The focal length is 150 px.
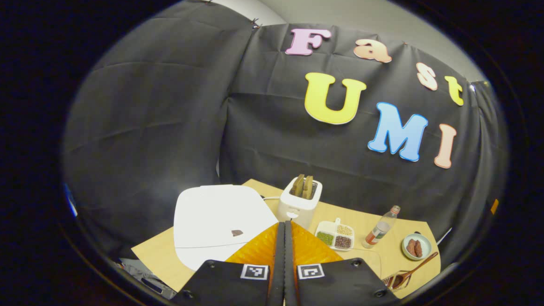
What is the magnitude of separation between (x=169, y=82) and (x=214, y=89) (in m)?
0.321

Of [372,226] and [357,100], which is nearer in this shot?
[372,226]

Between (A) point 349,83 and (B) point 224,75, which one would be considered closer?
(A) point 349,83

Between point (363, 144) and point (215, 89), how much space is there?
0.993 meters

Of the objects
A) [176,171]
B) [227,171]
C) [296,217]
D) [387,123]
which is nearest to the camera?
[296,217]

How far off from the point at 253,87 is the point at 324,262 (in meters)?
1.013

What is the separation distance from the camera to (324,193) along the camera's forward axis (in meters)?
0.870

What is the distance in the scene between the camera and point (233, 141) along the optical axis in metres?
1.031

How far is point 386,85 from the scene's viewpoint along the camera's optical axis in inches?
22.56

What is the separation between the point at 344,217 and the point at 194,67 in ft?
4.241

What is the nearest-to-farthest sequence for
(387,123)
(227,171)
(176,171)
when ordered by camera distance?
(387,123) < (176,171) < (227,171)

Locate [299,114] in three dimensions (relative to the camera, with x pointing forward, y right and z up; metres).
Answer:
(0.820, 0.153, 0.254)

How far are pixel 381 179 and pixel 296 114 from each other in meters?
0.672

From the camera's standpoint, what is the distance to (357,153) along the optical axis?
739 millimetres

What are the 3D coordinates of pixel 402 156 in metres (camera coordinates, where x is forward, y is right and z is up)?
(0.607, 0.742, -0.013)

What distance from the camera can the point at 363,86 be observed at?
2.098ft

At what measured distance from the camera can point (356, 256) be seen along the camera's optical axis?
14.08 inches

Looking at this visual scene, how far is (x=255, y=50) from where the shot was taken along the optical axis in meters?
0.826

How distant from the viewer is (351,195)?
79.7cm

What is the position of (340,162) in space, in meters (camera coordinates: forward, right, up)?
(0.792, 0.391, -0.063)

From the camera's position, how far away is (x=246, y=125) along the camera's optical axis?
96.4 centimetres

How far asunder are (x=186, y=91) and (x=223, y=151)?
1.851 feet
